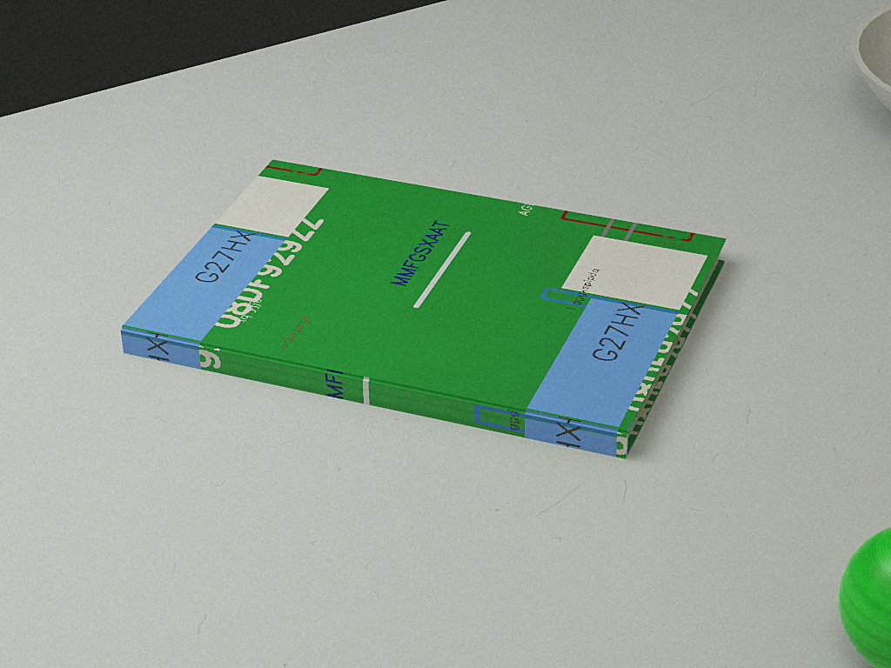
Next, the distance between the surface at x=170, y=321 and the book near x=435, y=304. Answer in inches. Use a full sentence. The surface at x=170, y=321 and the book near x=435, y=304 are 3.5 inches apart.
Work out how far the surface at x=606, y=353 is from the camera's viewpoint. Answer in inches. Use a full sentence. Along the camera's viewing axis, the surface at x=606, y=353 is 26.7 inches out.
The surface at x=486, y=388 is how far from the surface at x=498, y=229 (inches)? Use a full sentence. distance from the surface at x=498, y=229 to the surface at x=486, y=388 is roughly 3.9 inches
